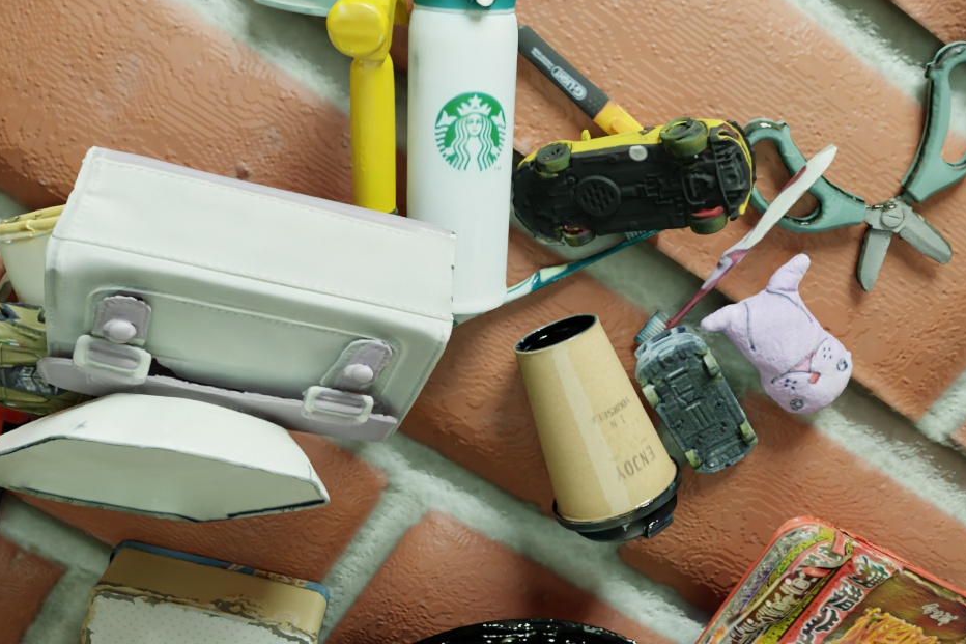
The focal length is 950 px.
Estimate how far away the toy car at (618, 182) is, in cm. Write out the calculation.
Opposite edges: (512, 193), (754, 170)
Physical span across the view: about 15.2 cm
Apparent span = sqrt((754 - 512)^2 + (193 - 170)^2) = 243 px
Depth = focal length * physical span / apparent span = 950 * 15.2 / 243 = 59.4 cm
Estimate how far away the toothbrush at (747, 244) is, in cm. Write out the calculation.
Opposite edges: (836, 146), (638, 345)
Physical span across the view: about 18.4 cm
Apparent span = sqrt((836 - 638)^2 + (345 - 146)^2) = 281 px
Depth = focal length * physical span / apparent span = 950 * 18.4 / 281 = 62.2 cm
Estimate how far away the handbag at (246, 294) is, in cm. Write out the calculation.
Opposite edges: (46, 259), (450, 338)
Physical span across the view: about 22.8 cm
Apparent span = sqrt((450 - 46)^2 + (338 - 259)^2) = 412 px
Depth = focal length * physical span / apparent span = 950 * 22.8 / 412 = 52.6 cm
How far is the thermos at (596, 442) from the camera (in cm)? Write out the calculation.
Opposite edges: (573, 315), (628, 540)
Physical span across the view: about 15.6 cm
Apparent span = sqrt((628 - 573)^2 + (540 - 315)^2) = 232 px
Depth = focal length * physical span / apparent span = 950 * 15.6 / 232 = 63.9 cm
